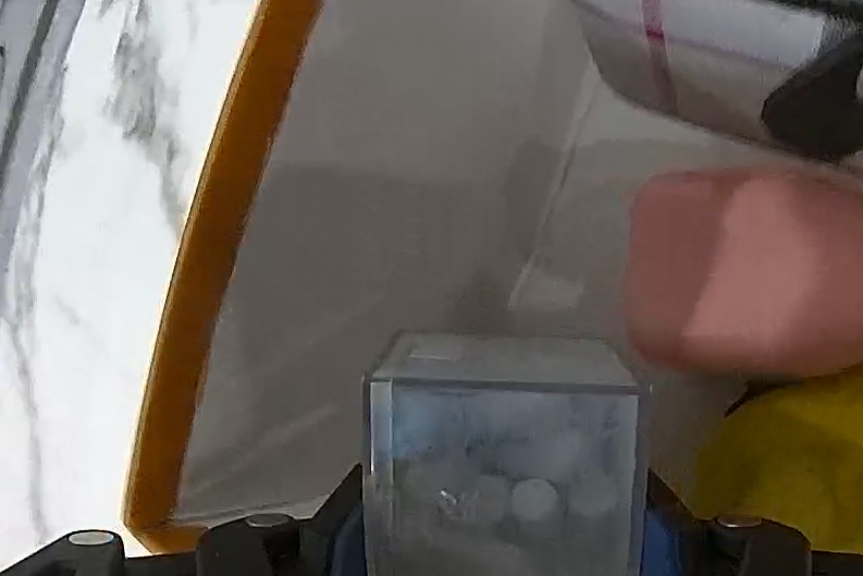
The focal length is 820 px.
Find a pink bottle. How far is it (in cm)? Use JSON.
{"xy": [752, 269], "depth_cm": 14.1}
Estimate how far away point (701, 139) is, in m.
0.189
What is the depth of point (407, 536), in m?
0.124
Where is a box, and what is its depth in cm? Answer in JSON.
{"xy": [504, 494], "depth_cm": 12.6}
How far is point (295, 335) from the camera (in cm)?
15.0
